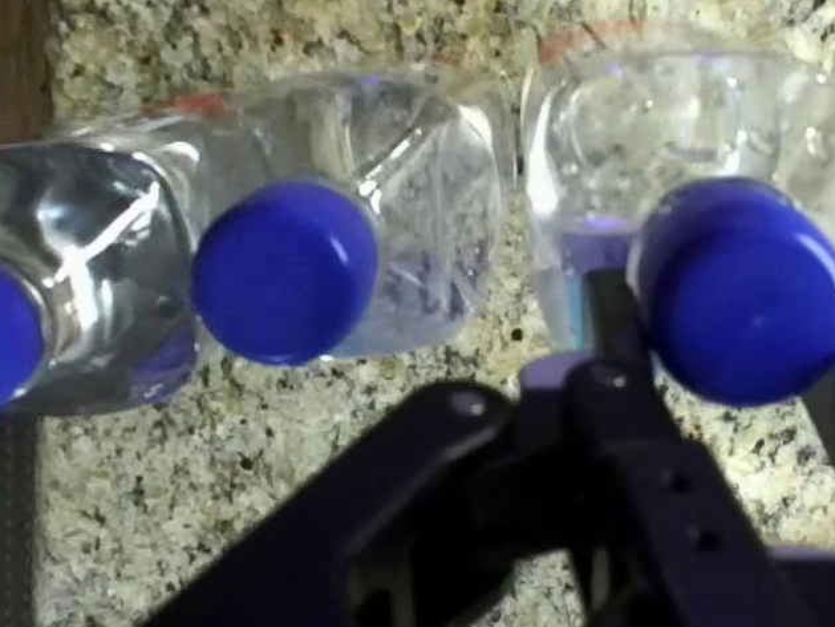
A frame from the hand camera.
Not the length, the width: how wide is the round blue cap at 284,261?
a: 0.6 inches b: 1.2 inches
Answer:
b: 1.2 inches
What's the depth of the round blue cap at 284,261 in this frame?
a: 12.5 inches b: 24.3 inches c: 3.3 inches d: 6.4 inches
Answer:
d: 6.4 inches
